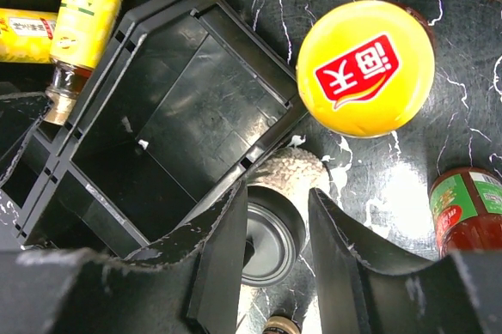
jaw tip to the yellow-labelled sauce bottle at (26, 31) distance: 248 mm
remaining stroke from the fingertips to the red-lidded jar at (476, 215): 11 mm
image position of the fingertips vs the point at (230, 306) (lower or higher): Higher
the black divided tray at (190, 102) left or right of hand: Left
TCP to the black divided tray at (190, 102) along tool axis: 155 mm
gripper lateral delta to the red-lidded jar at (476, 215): 112 mm to the right
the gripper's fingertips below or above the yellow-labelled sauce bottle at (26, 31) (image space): Below
